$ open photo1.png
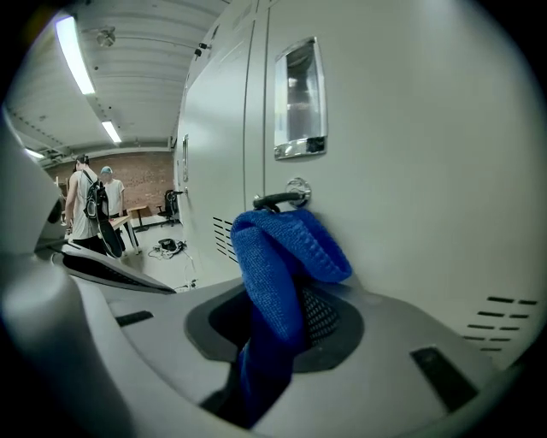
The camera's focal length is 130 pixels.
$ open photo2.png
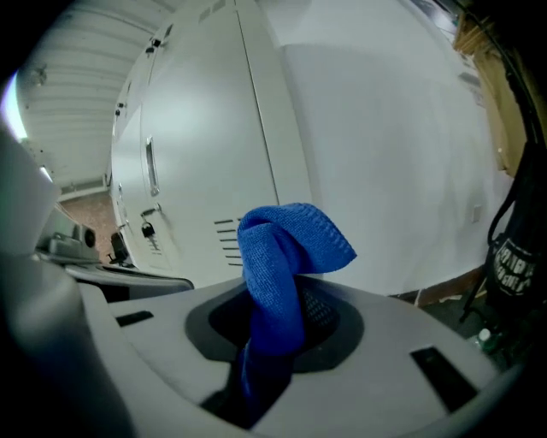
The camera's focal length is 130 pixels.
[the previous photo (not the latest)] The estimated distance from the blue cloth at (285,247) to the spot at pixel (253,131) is 10.6 centimetres.
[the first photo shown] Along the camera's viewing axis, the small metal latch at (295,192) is 8.5 centimetres out.
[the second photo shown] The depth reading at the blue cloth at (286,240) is 9.0 centimetres.
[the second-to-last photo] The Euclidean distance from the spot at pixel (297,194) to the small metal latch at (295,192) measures 0.4 centimetres.
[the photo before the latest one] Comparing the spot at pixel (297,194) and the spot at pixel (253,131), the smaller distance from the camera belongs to the spot at pixel (297,194).
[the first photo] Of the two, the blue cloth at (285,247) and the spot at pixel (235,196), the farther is the spot at pixel (235,196).
